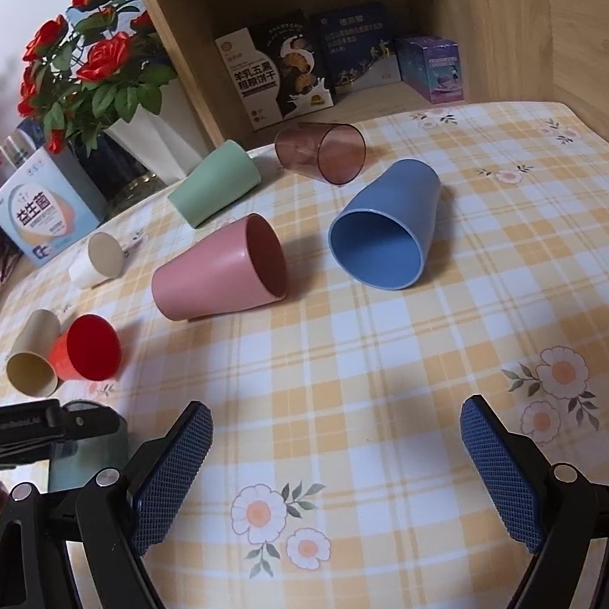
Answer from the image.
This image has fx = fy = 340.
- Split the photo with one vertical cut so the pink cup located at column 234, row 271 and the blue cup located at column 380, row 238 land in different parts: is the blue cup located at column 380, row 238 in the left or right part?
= right
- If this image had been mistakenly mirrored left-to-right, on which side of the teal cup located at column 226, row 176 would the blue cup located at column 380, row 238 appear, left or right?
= left
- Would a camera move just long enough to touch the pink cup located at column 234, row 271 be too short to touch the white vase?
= yes
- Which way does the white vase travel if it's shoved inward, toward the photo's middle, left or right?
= right
